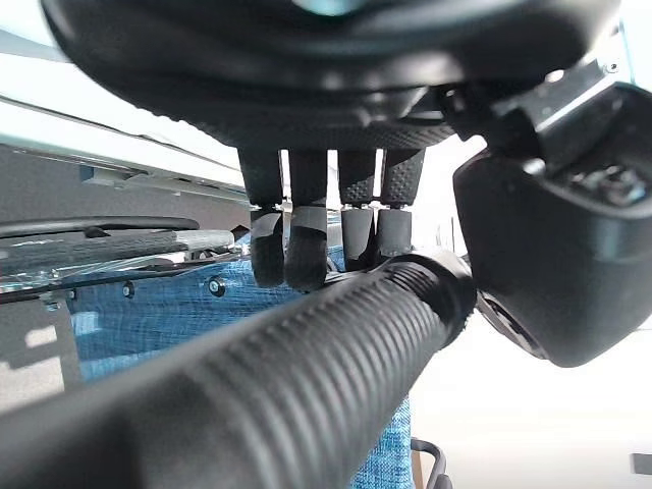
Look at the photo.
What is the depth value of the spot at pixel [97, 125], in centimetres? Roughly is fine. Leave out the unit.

23

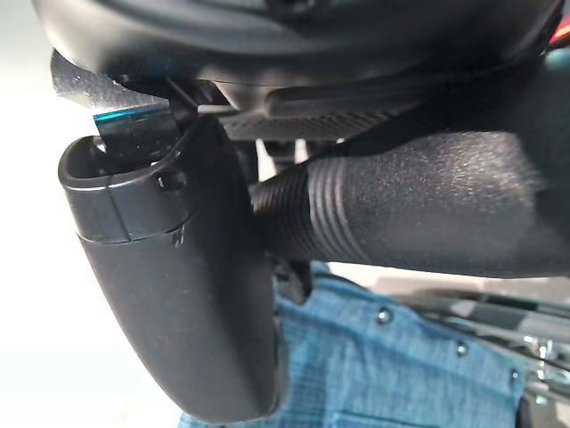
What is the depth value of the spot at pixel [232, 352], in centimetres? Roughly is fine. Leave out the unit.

8

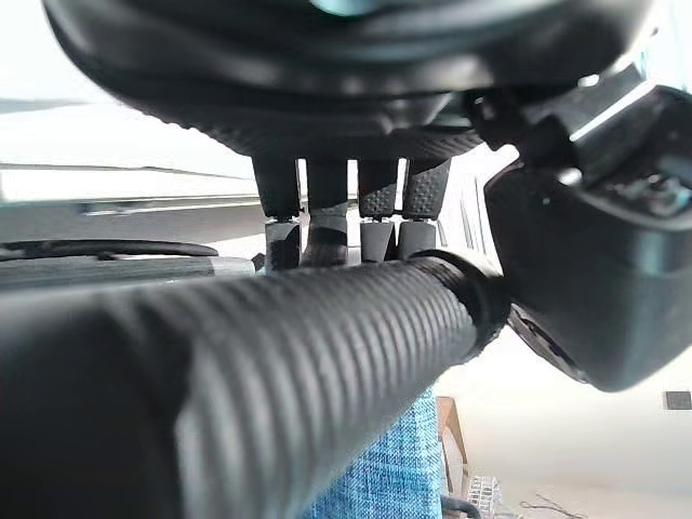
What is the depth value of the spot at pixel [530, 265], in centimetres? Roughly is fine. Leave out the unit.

7

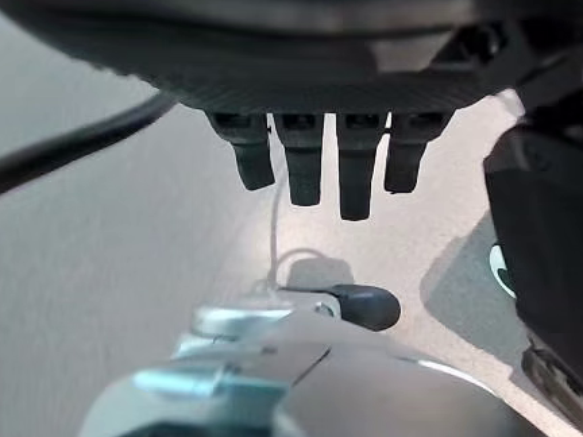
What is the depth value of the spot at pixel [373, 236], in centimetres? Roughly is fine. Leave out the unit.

60

